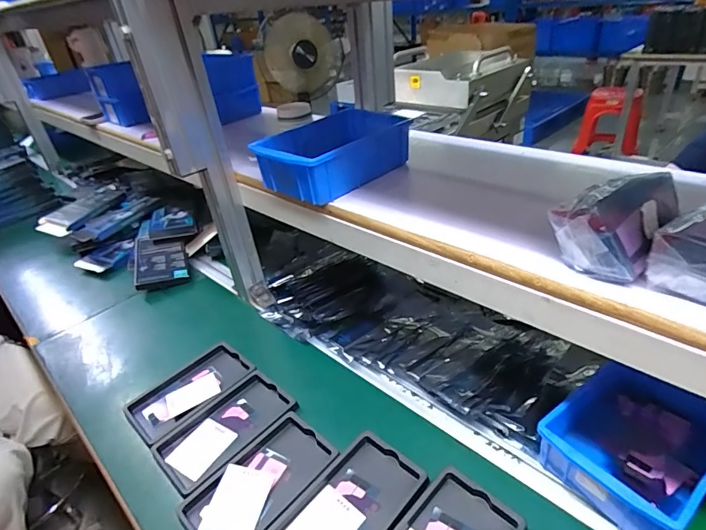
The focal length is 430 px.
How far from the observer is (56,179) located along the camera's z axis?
145.7 centimetres

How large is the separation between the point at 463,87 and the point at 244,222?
1.138 m

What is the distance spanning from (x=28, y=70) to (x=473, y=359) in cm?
201.3

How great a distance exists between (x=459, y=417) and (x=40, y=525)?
1244 millimetres

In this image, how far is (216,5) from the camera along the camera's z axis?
0.550 m

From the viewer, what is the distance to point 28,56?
1.779 metres

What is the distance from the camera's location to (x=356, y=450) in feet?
1.629

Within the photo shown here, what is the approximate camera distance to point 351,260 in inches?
28.73

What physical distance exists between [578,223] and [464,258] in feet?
0.355

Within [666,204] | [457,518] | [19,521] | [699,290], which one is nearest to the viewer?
[699,290]

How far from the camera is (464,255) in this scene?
41.5cm

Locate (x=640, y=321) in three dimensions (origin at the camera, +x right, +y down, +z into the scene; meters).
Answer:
(0.220, 0.043, 0.323)

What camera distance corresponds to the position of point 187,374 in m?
0.636

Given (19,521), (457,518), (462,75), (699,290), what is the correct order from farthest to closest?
(462,75) → (19,521) → (457,518) → (699,290)

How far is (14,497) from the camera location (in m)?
0.828

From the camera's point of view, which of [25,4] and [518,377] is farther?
[25,4]

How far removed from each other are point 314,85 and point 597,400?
1829mm

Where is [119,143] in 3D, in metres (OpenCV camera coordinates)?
(-0.510, -0.266, 0.964)

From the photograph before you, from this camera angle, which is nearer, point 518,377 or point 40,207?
point 518,377

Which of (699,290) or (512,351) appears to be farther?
(512,351)

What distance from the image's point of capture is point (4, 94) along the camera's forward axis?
1364 mm

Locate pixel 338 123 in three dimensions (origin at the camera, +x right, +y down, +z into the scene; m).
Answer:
(-0.020, -0.206, 0.631)

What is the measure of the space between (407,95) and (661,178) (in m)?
1.419
